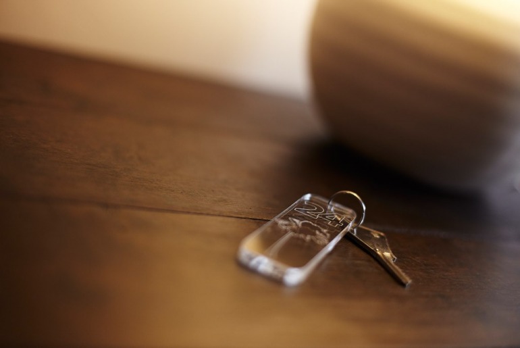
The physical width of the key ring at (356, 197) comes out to 2 centimeters.
